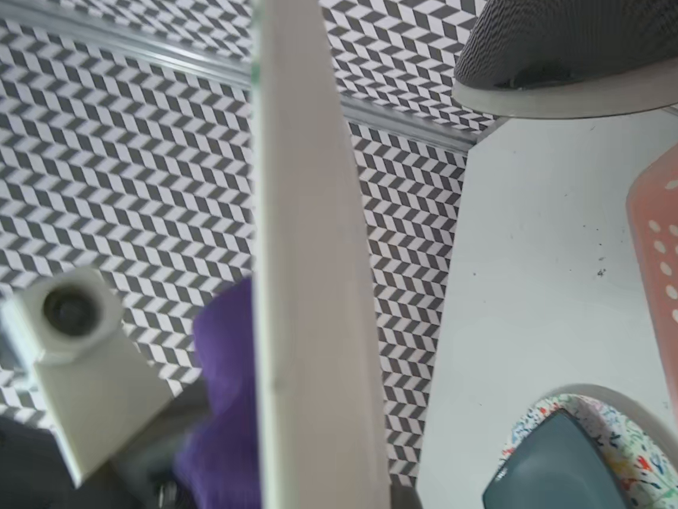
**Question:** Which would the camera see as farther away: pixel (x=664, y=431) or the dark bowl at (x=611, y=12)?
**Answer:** pixel (x=664, y=431)

